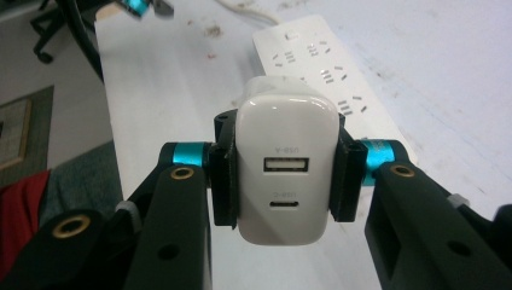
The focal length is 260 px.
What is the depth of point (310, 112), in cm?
8.5
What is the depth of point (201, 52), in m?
0.355
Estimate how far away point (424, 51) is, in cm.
28.8
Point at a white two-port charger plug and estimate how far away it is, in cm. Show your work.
Pixel: (286, 126)
Endpoints: (238, 160), (332, 160)
Apparent span = 332 - 238 = 94 px
Real span ≈ 3.3 cm
Distance = focal length × real span / apparent span = 260 × 3.3 / 94 = 9.1 cm
